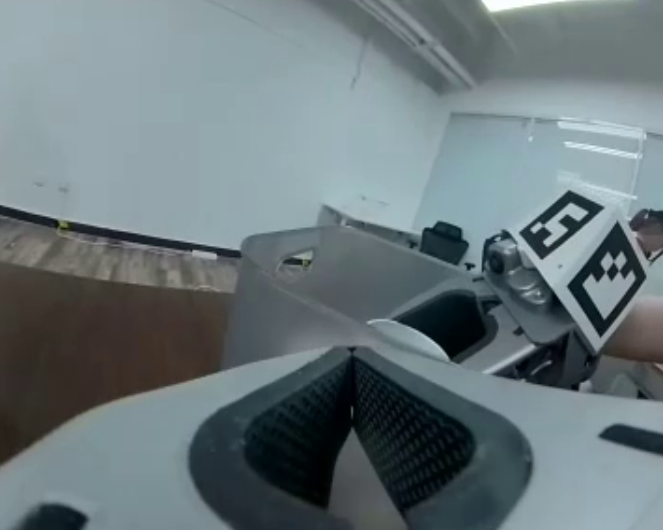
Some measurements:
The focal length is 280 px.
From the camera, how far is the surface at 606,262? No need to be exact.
Around 12 centimeters.
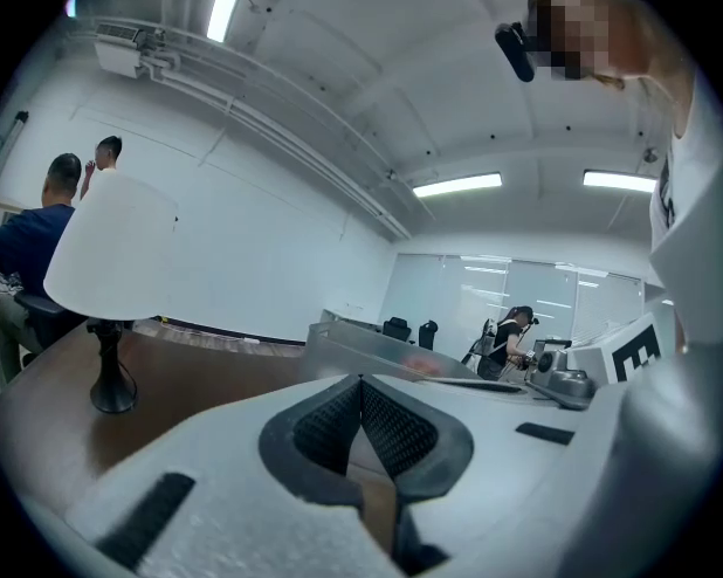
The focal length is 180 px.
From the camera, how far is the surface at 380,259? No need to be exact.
Around 375 centimeters.
